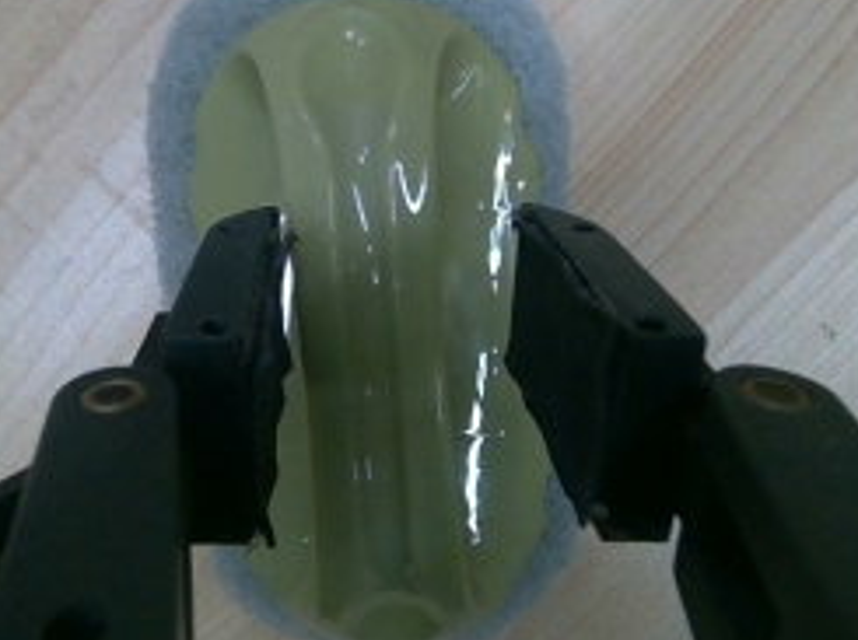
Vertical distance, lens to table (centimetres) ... 16
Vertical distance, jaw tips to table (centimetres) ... 5
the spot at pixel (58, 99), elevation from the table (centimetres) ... 0
